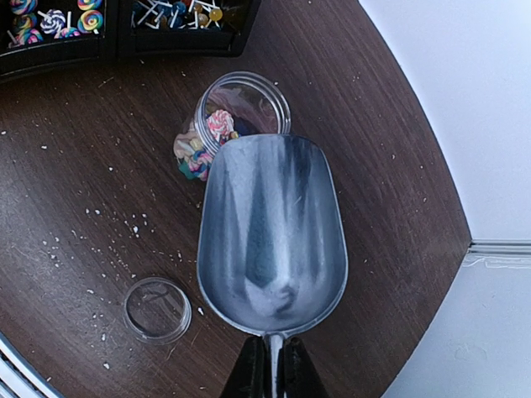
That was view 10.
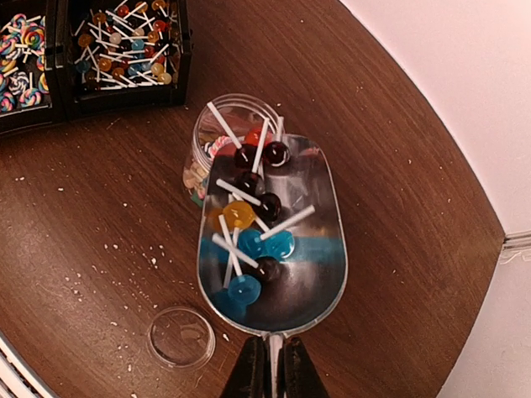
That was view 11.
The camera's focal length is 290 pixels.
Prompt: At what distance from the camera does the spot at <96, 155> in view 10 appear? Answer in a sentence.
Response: The spot at <96, 155> in view 10 appears at a camera distance of 23.3 centimeters.

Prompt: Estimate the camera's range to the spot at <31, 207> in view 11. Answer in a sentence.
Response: The distance between the lens and the spot at <31, 207> in view 11 is 22.0 centimeters.

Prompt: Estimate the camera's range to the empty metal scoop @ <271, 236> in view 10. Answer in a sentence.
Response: The z-distance from the camera to the empty metal scoop @ <271, 236> in view 10 is 11.6 centimeters.

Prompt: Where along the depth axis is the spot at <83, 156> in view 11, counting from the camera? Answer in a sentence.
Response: The spot at <83, 156> in view 11 is at a depth of 25.0 centimeters.

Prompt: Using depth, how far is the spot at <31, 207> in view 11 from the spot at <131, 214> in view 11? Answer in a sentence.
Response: From the spot at <31, 207> in view 11 to the spot at <131, 214> in view 11 it is 11.2 centimeters.

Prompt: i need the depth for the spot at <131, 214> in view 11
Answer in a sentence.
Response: The estimated depth of the spot at <131, 214> in view 11 from the camera is 25.7 centimeters.

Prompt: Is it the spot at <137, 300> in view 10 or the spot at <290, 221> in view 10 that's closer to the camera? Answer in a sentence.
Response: Comparing how far the spot at <137, 300> in view 10 and the spot at <290, 221> in view 10 are from the camera, the nearer is the spot at <290, 221> in view 10.

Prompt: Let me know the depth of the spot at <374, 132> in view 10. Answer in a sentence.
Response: By my estimate, the spot at <374, 132> in view 10 is 40.4 centimeters from the camera.

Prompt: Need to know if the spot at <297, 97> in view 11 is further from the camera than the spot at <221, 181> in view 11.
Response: Yes

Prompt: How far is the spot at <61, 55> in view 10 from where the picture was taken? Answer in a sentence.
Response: The camera sees the spot at <61, 55> in view 10 at a depth of 16.9 centimeters.

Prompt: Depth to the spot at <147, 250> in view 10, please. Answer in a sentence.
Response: From where the picture was taken, the spot at <147, 250> in view 10 is about 25.2 centimeters away.

